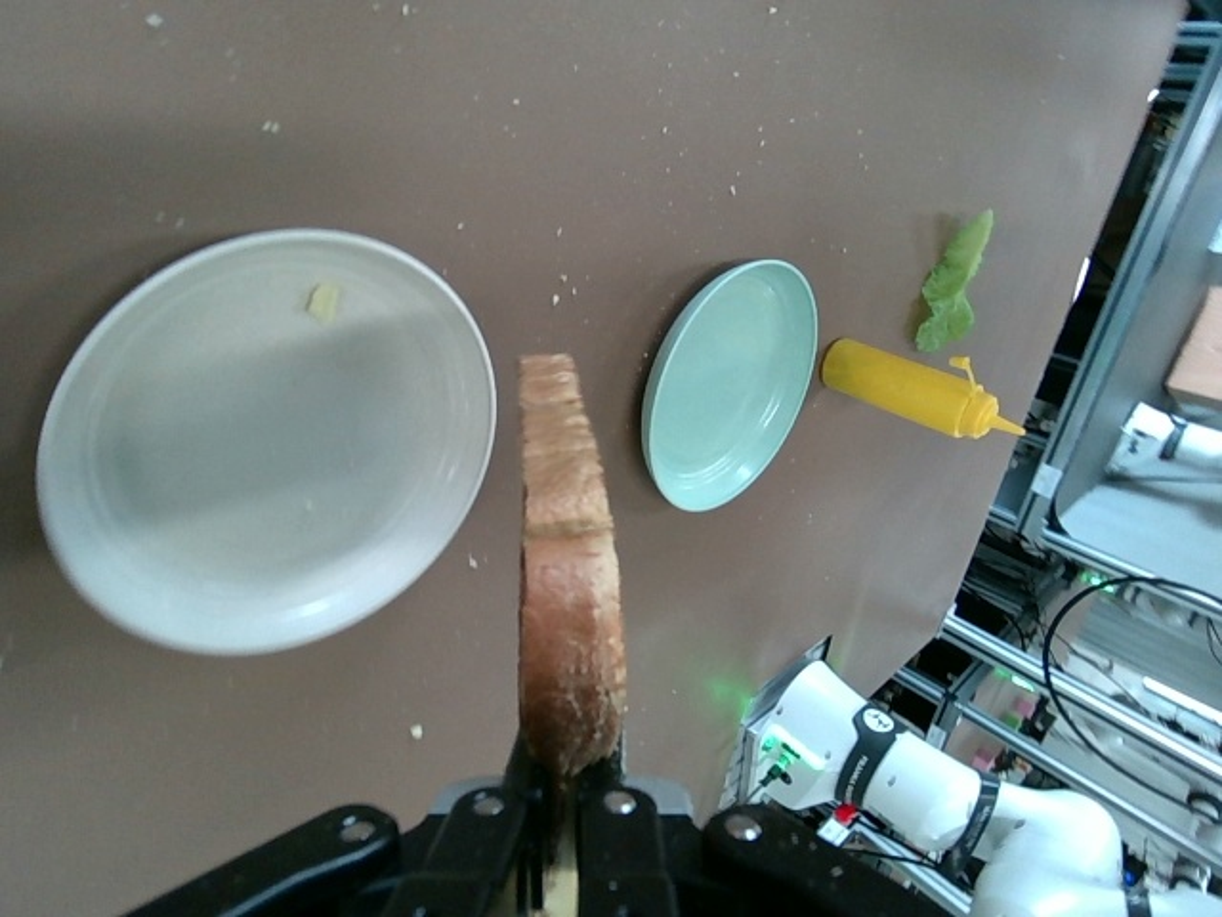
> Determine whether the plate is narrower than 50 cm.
Yes
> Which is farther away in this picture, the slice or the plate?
The plate
